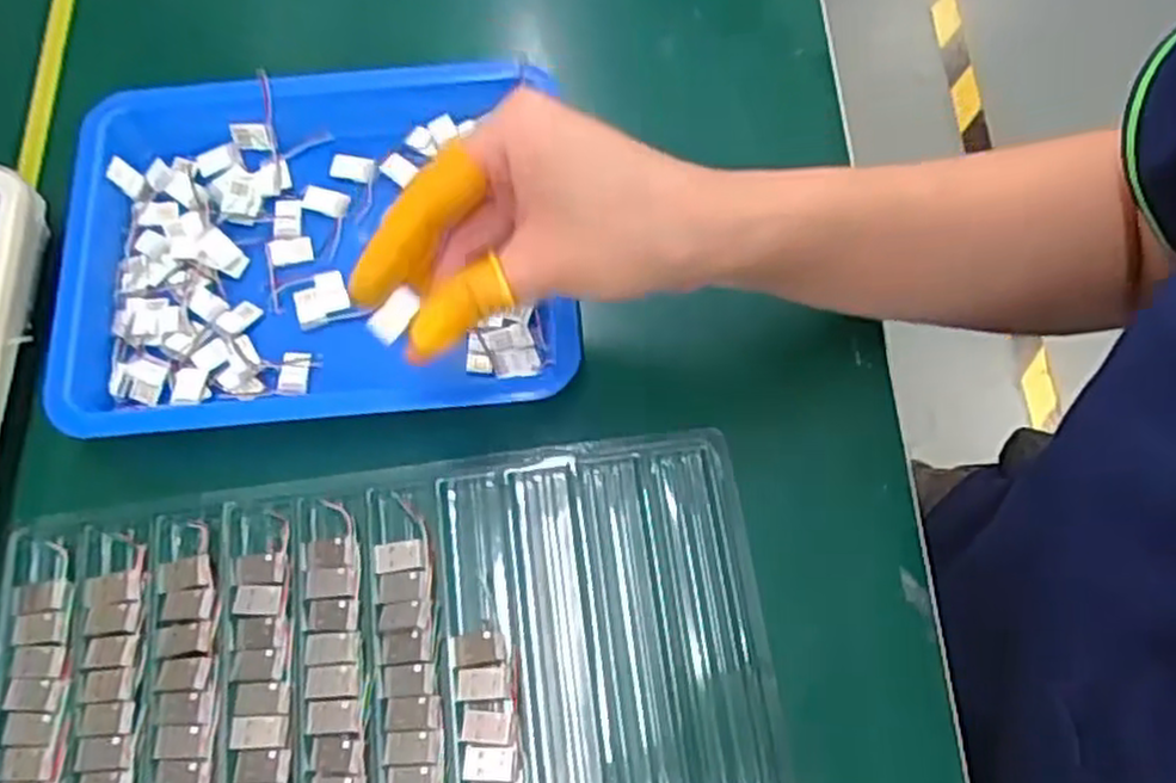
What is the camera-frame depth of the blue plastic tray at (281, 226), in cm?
38.7
